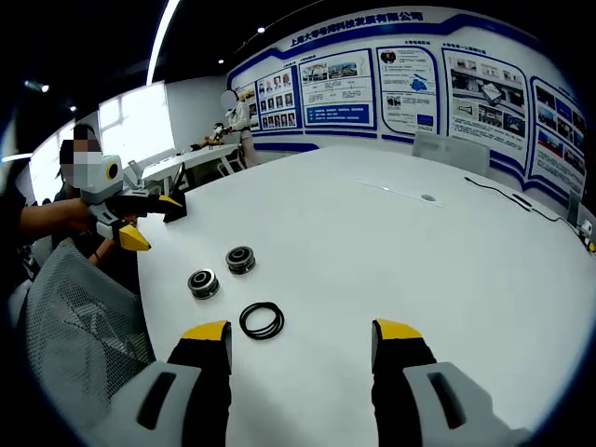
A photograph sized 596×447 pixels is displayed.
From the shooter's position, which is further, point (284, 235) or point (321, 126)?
point (321, 126)

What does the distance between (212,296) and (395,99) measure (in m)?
2.31

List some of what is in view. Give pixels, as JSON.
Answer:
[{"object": "mesh chair", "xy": [74, 327]}]

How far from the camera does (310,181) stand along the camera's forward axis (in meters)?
0.58

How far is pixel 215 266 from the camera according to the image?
0.28 m

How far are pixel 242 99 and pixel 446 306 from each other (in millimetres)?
4371

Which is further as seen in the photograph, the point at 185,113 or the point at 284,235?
the point at 185,113

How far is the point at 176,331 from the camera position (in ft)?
0.57

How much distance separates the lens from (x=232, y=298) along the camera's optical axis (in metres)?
0.22

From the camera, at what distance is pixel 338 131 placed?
2.33 metres

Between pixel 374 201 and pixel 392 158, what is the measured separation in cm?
54.7

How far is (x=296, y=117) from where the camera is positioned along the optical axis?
2666 mm

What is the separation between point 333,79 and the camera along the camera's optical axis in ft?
6.32

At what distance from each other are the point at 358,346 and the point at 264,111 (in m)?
3.72

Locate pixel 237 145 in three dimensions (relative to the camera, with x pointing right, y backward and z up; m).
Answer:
(-0.716, -1.980, 0.949)

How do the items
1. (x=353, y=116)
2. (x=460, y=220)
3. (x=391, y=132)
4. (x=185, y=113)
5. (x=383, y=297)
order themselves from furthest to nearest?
1. (x=185, y=113)
2. (x=353, y=116)
3. (x=391, y=132)
4. (x=460, y=220)
5. (x=383, y=297)

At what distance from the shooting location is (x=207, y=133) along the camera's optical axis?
11.380 feet

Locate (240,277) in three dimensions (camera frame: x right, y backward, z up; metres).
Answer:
(-0.084, -0.256, -0.064)
